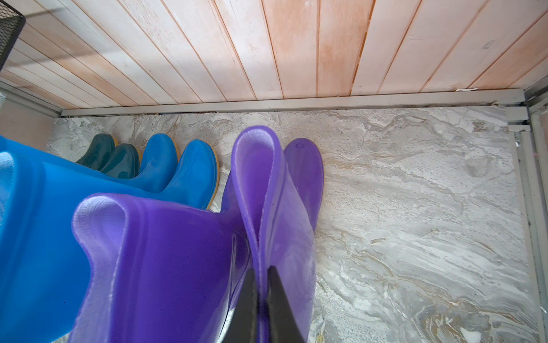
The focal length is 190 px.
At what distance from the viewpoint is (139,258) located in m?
0.12

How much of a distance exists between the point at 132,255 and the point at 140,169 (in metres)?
0.37

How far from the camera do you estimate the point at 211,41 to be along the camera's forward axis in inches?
12.45

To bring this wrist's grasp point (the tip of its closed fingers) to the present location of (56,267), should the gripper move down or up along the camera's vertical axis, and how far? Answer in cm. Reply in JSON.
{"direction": "down", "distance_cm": 3.3}

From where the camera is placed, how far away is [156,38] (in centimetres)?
32.6

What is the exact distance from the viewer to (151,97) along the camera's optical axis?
1.614ft

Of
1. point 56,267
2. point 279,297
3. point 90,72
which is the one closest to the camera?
point 279,297

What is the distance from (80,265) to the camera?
191 millimetres

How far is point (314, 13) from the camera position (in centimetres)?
25.2

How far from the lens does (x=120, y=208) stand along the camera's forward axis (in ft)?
0.41

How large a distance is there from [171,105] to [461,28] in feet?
1.82

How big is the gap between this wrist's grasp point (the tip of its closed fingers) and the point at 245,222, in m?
0.03

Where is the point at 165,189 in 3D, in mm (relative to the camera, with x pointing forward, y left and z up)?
(366, 186, -36)

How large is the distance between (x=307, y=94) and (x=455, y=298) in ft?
1.25

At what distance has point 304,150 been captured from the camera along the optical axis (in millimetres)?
331

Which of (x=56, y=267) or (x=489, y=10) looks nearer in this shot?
(x=56, y=267)

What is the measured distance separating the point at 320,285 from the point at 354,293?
52 mm

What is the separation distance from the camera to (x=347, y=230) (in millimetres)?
319

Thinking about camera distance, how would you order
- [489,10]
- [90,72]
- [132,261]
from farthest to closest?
[90,72], [489,10], [132,261]

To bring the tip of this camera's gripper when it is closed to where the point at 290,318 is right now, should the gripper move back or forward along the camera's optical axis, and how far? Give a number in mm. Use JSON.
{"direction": "back", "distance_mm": 33}

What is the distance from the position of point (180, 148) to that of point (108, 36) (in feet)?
0.72

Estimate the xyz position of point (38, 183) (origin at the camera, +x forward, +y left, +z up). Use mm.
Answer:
(161, 188, -12)

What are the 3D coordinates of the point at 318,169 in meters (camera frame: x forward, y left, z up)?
(0.318, -0.092, 0.000)

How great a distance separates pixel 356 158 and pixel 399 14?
190 millimetres

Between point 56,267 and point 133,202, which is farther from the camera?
point 56,267

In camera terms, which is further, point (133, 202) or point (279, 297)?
point (133, 202)

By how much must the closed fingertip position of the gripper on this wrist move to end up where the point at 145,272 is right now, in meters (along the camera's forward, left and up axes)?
(0.028, 0.076, -0.011)
